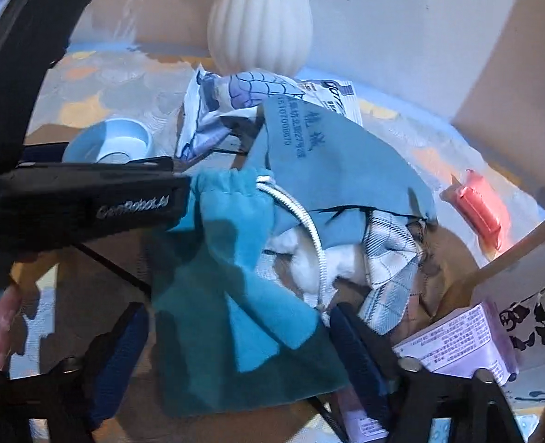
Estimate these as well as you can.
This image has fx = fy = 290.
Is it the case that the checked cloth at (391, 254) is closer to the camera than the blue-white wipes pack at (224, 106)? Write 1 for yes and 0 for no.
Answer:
1
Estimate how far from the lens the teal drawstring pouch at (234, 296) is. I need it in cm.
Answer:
11.8
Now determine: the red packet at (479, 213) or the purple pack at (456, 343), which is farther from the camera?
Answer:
red packet
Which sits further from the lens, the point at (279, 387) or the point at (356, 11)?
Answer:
point at (356, 11)
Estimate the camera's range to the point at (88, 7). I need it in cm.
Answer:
26.3
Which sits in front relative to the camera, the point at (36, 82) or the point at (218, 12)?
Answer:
point at (36, 82)
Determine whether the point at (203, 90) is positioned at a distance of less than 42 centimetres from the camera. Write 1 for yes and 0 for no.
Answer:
1
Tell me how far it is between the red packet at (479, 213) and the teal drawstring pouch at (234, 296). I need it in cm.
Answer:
19.2
